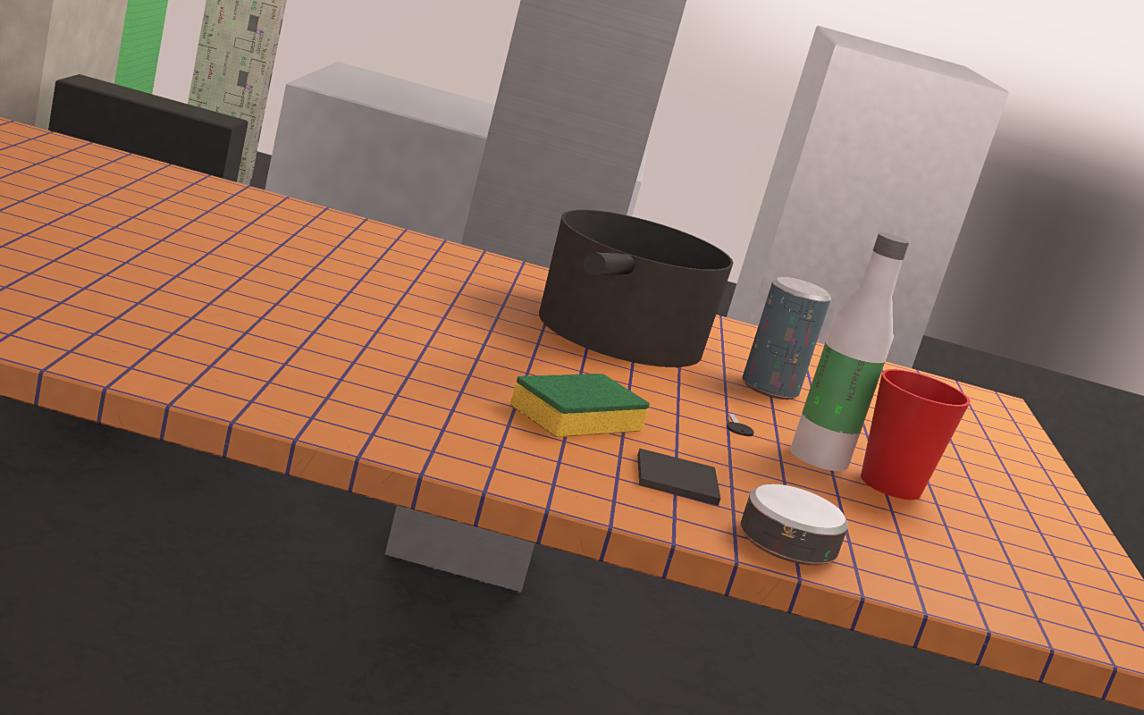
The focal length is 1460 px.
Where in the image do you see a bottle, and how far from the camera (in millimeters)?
[851, 364], 1390 millimeters

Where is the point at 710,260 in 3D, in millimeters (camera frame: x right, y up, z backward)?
(161, 113, -1698)

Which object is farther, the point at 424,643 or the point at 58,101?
the point at 58,101

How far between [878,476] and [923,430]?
6.7 cm

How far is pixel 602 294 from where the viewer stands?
156.8 cm

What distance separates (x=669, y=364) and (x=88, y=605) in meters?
1.38

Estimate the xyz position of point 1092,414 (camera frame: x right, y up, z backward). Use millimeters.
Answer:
(1958, -213, -5502)

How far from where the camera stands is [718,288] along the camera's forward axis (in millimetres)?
1604

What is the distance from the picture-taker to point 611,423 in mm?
1354

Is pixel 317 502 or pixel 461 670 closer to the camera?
pixel 461 670

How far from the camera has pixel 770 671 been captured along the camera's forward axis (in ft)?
9.62

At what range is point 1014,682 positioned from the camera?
3.17 m

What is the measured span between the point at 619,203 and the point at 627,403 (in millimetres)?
1395

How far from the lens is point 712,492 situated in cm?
127.1

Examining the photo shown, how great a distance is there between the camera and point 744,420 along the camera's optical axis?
149.9 cm

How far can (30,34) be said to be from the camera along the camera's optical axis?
349.6cm

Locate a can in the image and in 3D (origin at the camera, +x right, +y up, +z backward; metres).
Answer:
(786,338), at (0.230, 0.021, -1.572)

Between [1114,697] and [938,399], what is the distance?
35.7 cm
